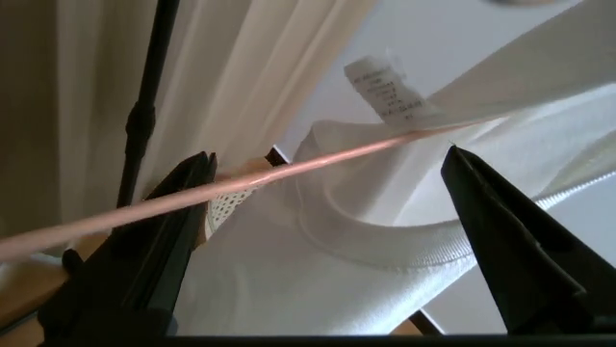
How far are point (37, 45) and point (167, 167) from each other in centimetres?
57.2

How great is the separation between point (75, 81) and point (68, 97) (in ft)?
0.115

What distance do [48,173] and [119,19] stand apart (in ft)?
1.251

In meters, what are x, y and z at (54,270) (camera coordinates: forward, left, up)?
(0.916, 0.745, -0.287)

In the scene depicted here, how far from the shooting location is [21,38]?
0.433m

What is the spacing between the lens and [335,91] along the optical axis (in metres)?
1.273

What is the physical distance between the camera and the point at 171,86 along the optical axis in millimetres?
700

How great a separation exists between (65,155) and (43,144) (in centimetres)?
5.5

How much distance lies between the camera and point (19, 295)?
33.33 inches

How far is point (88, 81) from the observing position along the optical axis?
55.1 cm

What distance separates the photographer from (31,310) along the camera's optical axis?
834 mm

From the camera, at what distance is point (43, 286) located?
0.881 metres

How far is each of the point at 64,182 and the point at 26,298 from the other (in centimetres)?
41.8

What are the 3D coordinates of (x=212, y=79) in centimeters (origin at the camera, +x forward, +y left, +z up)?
(77.1, 23.0, 23.4)

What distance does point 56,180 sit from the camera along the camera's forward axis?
2.225 ft

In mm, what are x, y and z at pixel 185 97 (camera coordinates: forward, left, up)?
(765, 294, 187)

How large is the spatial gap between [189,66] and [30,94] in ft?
0.936

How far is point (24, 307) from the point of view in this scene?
83.5cm

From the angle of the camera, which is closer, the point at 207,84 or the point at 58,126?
the point at 58,126
